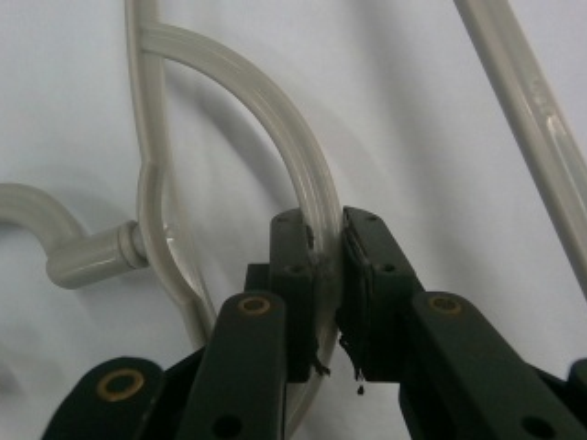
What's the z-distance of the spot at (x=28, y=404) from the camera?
125 mm
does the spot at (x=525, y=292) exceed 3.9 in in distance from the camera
yes
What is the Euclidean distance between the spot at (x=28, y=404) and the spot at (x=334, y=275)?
109 mm
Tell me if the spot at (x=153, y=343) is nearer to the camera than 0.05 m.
no
